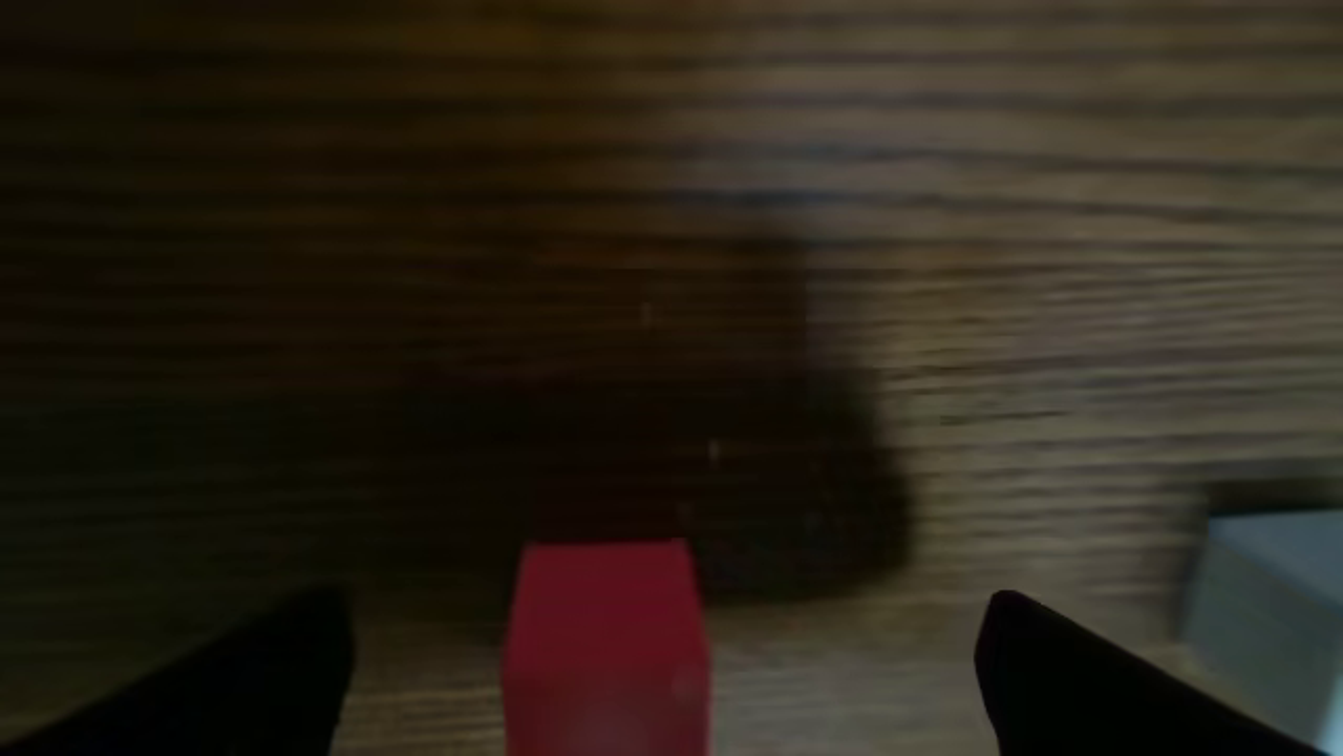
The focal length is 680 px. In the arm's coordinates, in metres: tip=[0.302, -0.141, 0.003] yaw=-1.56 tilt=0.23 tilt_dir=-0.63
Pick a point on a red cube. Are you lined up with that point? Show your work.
Red cube: pixel (609, 647)
Going straight down, the gripper lands at: (658, 631)
Offset right in the picture ≈ -0.007 m
Offset up in the picture ≈ 0.005 m (measured parallel to the ground, though from here the point appears below the landing spot)
Picture right, in the arm's axes = (cos(yaw), sin(yaw)) = (cos(-1.56), sin(-1.56)) = (0.011, -1.000)
Picture up, in the arm's axes = (-sin(yaw), cos(yaw)) = (1.000, 0.011)
Move = offset right × picture right + offset up × picture up = -0.007 × (0.011, -1.000) + 0.005 × (1.000, 0.011) = (0.005, 0.007) m
New position = tip + move = (0.302, -0.141) + (0.005, 0.007) = (0.307, -0.134) m
Length of the move = √(0.005² + 0.007²) = 0.009 m
Lined up (within 0.02 m)? 0.009 < 0.02, so yes
